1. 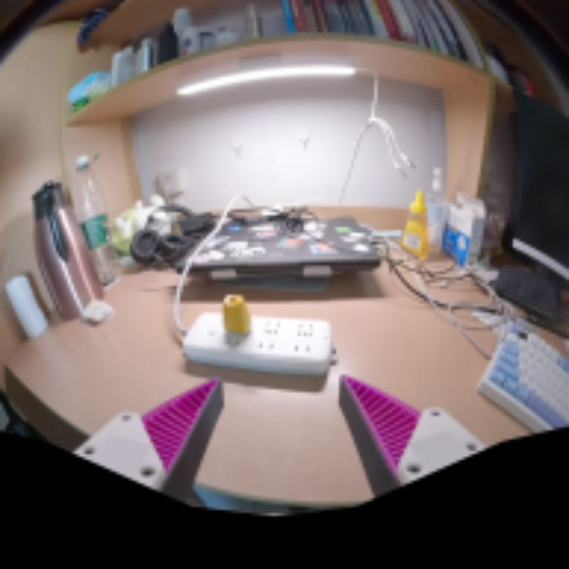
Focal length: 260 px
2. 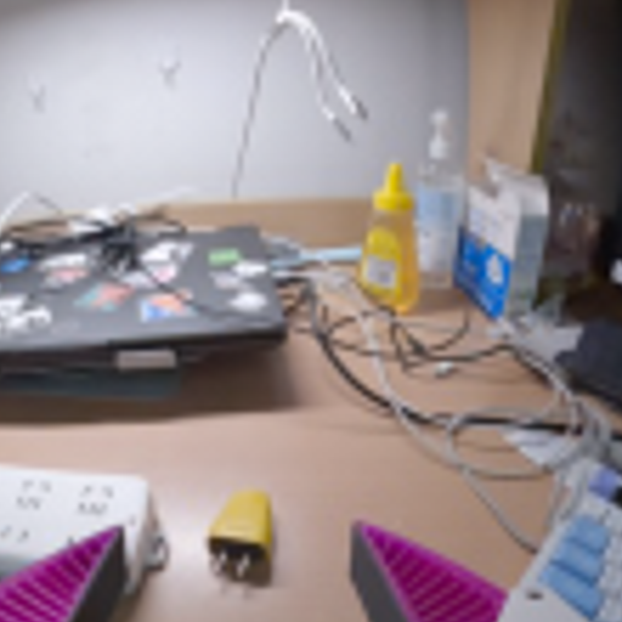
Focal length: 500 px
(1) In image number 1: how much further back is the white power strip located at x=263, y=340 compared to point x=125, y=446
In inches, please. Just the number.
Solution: 9.1
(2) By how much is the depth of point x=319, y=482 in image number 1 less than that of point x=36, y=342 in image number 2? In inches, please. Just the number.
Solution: 6.7
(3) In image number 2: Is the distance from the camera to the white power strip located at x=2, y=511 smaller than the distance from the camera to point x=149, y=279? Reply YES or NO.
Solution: YES
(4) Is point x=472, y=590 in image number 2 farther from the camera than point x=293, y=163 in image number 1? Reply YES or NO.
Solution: NO
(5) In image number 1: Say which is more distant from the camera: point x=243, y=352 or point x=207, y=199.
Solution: point x=207, y=199
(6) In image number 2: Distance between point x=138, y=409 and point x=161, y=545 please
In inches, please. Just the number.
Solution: 5.5
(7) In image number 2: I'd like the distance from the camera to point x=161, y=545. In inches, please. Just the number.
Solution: 10.0
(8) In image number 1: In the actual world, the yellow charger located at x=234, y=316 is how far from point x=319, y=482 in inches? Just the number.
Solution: 7.9
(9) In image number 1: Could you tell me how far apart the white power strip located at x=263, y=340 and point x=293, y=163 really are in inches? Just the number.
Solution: 25.2
